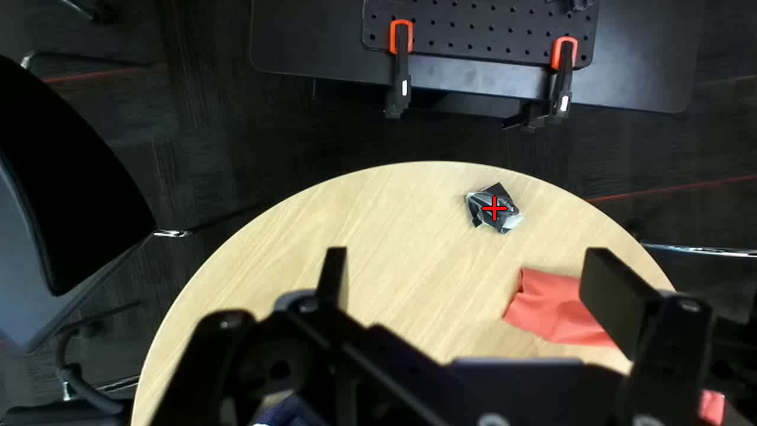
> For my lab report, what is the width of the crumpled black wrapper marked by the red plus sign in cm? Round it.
6 cm or so.
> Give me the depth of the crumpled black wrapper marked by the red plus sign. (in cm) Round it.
Somewhere near 61 cm.
